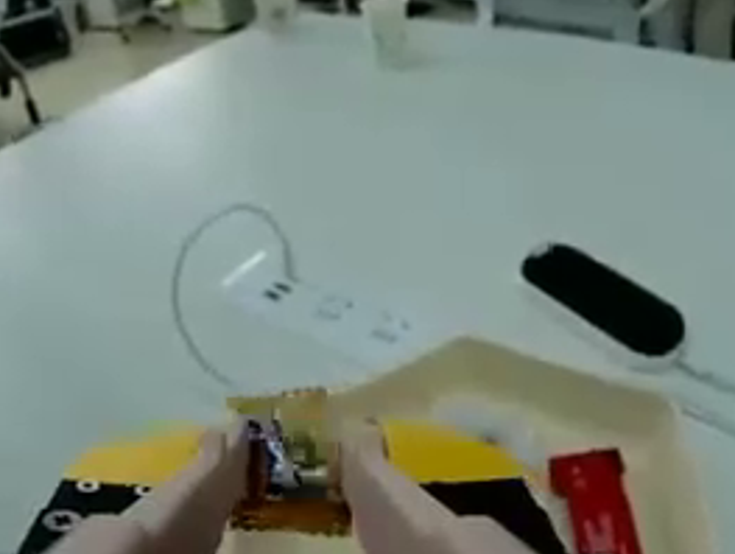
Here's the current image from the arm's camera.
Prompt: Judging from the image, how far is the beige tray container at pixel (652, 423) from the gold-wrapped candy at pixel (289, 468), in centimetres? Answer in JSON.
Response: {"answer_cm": 21}

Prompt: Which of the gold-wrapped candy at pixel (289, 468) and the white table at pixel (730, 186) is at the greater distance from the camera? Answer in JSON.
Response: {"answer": "white table"}

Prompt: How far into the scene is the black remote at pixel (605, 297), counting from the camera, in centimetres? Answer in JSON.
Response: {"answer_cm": 34}

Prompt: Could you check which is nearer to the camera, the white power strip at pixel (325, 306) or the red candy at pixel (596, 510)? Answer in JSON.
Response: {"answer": "red candy"}

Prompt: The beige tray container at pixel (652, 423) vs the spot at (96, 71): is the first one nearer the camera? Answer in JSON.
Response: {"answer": true}

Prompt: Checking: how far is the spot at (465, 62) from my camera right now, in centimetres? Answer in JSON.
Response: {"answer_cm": 71}

